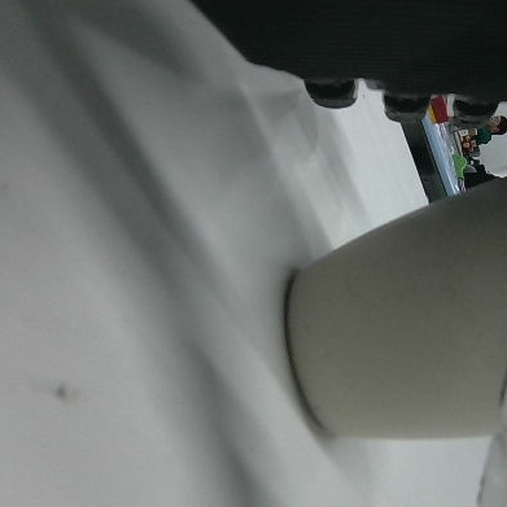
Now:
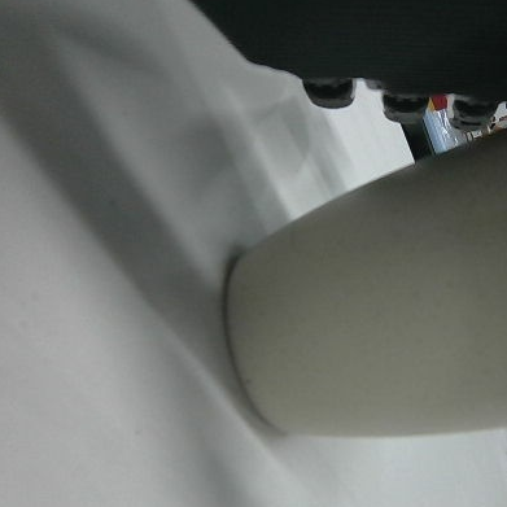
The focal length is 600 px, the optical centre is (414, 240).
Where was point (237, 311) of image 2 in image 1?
[300, 328]
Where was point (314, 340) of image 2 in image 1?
[374, 355]
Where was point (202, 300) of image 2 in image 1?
[268, 317]
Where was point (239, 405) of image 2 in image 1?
[299, 410]
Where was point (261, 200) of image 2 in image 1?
[303, 221]
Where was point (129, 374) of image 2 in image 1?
[224, 386]
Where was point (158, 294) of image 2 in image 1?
[239, 315]
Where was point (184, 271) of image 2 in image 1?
[254, 292]
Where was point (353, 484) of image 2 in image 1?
[383, 480]
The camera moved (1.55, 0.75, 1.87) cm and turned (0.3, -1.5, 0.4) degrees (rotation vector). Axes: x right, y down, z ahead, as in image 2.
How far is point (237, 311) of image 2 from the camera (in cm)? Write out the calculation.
Match in image 1: (300, 328)
Lens distortion: small
Without the rotation = (300, 328) rotated by (-0.3, 1.5, -0.4) degrees = (317, 332)
Disparity in x = 317 - 237 = 80 px
Pixels from centre = 317 - 414 = -97 px
Depth = (focal length * move right - pixels from centre * move ahead) / disparity = (600 * 1.55 - (-97) * 1.87) / 80 = (930 - (-181.39)) / 80 = 1111.39 / 80 = 13.9 cm
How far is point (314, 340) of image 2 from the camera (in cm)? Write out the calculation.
Match in image 1: (374, 355)
Lens distortion: small
Without the rotation = (374, 355) rotated by (-0.3, 1.5, -0.4) degrees = (391, 358)
Disparity in x = 391 - 314 = 77 px
Pixels from centre = 391 - 414 = -23 px
Depth = (focal length * move right - pixels from centre * move ahead) / disparity = (600 * 1.55 - (-23) * 1.87) / 77 = (930 - (-43.01)) / 77 = 973.01 / 77 = 12.6 cm
